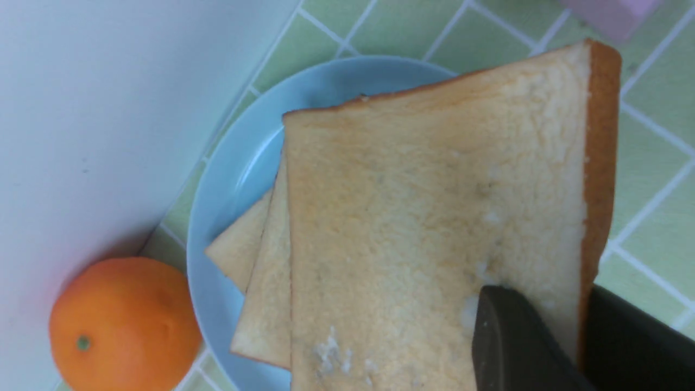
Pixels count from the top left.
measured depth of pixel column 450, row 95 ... 0.12 m
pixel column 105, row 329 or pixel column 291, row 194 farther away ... Pixel column 105, row 329
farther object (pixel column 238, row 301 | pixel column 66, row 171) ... Pixel column 238, row 301
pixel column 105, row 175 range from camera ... 0.25 m
